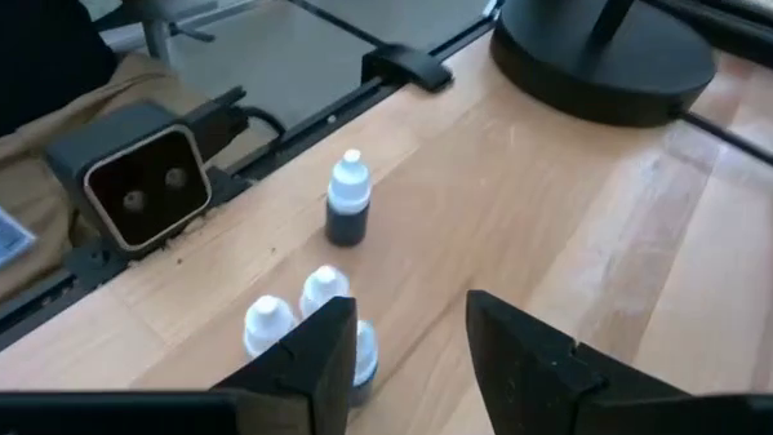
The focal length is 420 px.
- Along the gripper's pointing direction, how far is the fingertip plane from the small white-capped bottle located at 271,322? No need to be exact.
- 1 cm from the fingertips.
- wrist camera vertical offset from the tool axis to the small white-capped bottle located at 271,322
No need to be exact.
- It's 1 cm down.
